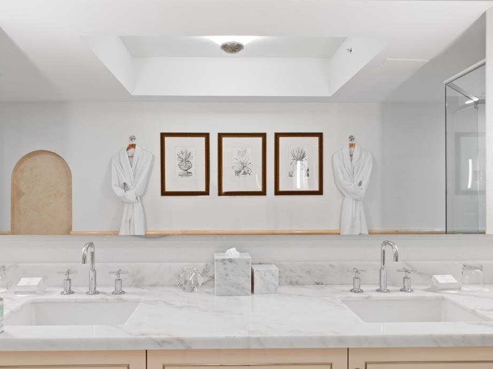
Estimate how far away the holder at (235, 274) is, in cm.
161.1
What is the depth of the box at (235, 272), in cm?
161.1
